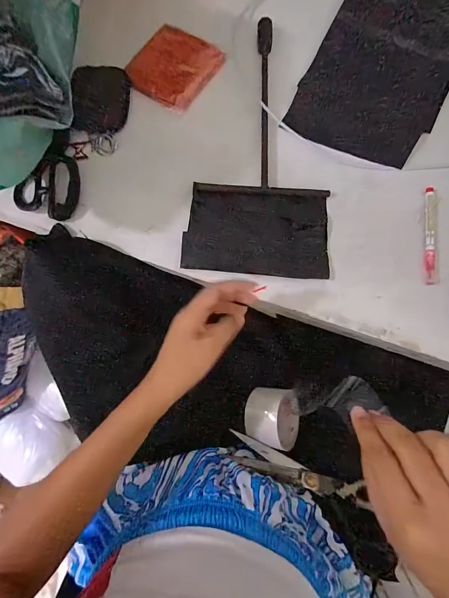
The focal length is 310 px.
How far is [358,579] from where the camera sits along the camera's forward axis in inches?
14.47

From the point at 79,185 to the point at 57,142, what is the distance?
6.8 cm

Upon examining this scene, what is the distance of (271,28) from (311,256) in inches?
14.92

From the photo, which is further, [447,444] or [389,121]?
[389,121]

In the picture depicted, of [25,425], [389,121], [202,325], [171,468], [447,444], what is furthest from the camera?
[25,425]

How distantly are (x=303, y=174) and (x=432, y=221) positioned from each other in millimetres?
187

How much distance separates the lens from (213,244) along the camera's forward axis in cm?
41.8

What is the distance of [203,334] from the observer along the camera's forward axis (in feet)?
0.951

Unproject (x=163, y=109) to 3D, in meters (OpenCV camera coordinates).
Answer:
(-0.091, -0.286, 0.466)

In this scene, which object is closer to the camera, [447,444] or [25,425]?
[447,444]

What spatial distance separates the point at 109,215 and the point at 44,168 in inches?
4.42

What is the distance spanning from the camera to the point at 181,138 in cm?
45.5

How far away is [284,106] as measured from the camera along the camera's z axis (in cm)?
46.7

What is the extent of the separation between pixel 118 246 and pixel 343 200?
0.316 metres

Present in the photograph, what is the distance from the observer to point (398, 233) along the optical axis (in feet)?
1.366

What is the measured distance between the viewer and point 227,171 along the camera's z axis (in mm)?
439

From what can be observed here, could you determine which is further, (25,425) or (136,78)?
(25,425)

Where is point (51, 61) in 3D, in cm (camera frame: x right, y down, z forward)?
(-21.7, -29.9, 38.9)

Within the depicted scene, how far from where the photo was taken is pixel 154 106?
466 mm

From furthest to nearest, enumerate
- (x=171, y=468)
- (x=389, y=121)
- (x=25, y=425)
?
(x=25, y=425) > (x=389, y=121) > (x=171, y=468)

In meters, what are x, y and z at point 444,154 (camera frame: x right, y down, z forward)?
(0.317, -0.208, 0.447)

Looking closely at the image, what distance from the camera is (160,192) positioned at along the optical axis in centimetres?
43.8

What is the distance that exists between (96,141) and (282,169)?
27.7 centimetres
